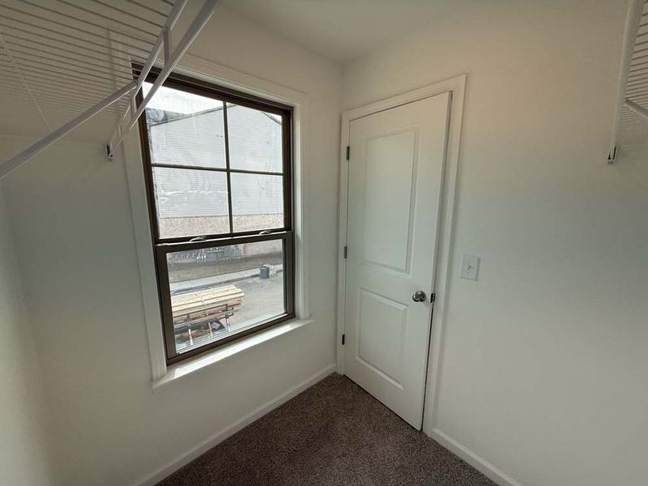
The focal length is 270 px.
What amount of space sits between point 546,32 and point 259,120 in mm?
1367

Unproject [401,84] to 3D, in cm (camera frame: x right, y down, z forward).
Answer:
(44, -91, 152)

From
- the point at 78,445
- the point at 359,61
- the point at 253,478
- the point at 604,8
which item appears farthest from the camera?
the point at 359,61

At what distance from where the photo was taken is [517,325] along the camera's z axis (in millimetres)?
1247

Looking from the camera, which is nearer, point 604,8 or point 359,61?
point 604,8

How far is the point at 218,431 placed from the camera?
1.55 metres

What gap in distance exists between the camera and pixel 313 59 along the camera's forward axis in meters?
1.63

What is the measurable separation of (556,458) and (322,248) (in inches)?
62.1

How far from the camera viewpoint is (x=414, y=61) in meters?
1.45

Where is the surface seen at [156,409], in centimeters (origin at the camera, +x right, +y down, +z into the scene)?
(-83, 82, 131)

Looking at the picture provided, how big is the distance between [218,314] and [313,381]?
953 mm

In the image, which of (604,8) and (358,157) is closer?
(604,8)

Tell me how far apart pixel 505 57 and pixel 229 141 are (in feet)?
4.48

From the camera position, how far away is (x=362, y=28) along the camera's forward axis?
1401 mm

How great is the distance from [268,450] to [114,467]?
73 centimetres

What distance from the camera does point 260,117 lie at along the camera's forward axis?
157cm

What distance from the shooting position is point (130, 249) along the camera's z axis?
3.81 ft

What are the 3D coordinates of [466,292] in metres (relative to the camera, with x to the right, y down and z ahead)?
(0.75, 0.26, 1.39)

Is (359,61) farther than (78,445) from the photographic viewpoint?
Yes

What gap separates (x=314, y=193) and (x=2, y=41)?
141cm

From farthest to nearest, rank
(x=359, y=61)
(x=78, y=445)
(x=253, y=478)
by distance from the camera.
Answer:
(x=359, y=61), (x=253, y=478), (x=78, y=445)

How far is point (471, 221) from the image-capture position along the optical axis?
52.7 inches

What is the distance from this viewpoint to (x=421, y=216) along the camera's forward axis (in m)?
1.50
